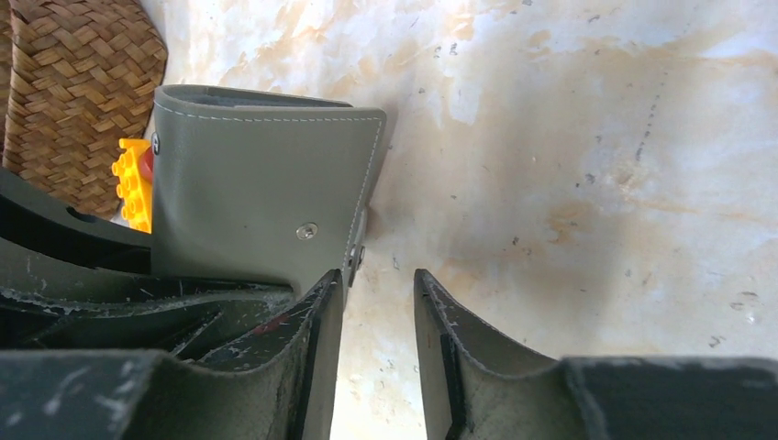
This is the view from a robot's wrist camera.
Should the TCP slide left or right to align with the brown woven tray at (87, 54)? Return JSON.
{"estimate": "left"}
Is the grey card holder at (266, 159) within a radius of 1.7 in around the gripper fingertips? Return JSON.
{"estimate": false}
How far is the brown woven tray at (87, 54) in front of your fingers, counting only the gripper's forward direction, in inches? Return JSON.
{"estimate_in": 6.2}
